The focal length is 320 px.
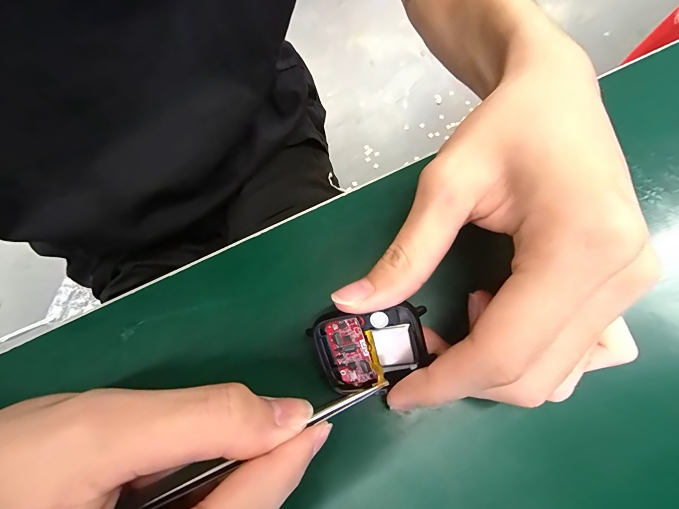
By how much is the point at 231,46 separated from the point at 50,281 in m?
1.03

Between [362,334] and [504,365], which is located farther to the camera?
[362,334]

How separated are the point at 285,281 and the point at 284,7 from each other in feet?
0.66

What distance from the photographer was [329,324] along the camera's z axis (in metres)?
0.13

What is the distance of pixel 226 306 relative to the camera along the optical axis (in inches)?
6.73

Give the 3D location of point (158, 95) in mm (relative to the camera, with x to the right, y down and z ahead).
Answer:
(-145, -127, 257)

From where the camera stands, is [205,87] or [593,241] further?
[205,87]

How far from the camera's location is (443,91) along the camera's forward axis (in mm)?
1181

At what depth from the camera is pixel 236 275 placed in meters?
0.18

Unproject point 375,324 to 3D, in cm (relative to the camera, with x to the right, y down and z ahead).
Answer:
(1.4, 2.8, 12.8)

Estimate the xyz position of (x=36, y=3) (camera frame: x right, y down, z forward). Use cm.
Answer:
(-19.5, -16.1, 20.6)

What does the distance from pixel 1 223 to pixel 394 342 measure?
0.32 meters

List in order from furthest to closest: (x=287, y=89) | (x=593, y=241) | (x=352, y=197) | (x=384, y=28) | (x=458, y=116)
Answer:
(x=384, y=28) > (x=458, y=116) > (x=287, y=89) > (x=352, y=197) > (x=593, y=241)

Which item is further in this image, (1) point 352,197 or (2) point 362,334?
(1) point 352,197

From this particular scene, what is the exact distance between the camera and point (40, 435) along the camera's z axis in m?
0.09

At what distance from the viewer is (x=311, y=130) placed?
0.37 meters

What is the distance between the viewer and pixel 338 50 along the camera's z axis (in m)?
1.29

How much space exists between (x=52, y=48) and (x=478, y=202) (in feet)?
0.97

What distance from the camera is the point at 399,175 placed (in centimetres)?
17.9

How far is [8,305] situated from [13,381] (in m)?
1.09

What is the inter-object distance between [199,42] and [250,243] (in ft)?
0.57

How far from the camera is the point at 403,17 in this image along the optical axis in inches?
48.28

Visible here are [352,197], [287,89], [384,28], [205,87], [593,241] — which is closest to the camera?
[593,241]
